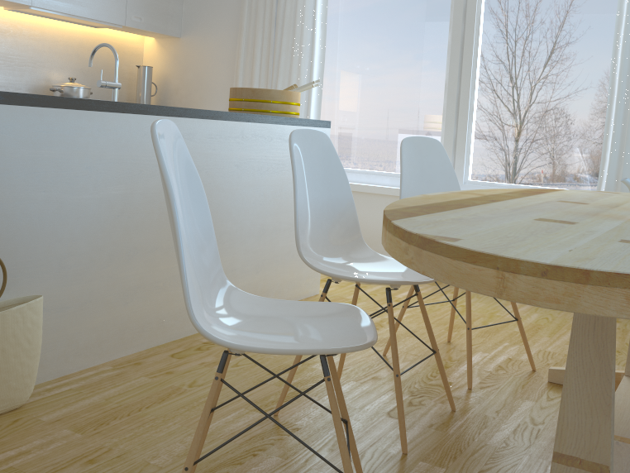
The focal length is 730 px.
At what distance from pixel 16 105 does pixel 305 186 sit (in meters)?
0.93

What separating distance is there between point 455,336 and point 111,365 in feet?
5.00

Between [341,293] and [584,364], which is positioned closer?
[584,364]

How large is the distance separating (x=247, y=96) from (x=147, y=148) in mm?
1027

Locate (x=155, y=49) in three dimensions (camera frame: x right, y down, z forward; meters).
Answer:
(-1.30, -1.52, 5.86)

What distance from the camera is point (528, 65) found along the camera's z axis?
446 cm

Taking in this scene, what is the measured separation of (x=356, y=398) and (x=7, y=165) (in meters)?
1.36

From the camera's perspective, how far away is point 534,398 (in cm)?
265

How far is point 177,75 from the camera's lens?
577 centimetres

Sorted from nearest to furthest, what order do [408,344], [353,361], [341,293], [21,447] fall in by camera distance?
[21,447], [353,361], [408,344], [341,293]

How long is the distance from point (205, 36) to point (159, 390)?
12.2ft

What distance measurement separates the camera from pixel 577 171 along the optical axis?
438 centimetres

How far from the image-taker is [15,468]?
1.92 m

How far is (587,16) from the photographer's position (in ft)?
13.9

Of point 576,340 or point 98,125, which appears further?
point 98,125

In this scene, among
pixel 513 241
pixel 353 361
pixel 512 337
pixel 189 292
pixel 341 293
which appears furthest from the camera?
pixel 341 293

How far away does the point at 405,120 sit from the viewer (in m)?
4.91

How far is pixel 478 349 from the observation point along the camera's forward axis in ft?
10.5

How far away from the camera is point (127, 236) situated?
275cm

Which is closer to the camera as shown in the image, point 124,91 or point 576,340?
point 576,340

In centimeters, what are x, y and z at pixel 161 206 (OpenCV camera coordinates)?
(-60, -12, 288)

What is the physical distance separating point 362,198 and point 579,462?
3.57 m

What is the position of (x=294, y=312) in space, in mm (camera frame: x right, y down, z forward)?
(-48, 180, 1783)
